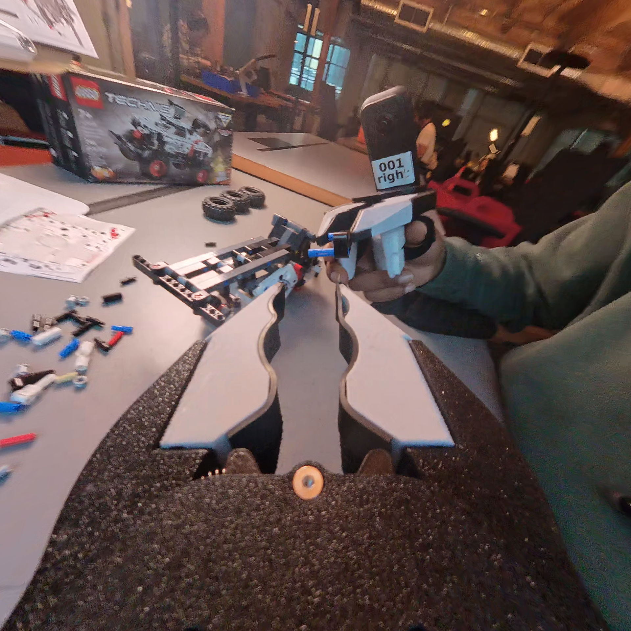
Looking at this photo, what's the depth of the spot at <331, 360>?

11.1 in

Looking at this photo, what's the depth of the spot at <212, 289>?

8.4 in

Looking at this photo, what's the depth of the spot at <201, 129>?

19.6 in

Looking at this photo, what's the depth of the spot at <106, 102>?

15.4 in

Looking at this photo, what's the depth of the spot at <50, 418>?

6.8 in

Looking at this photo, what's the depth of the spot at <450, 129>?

195.5 in

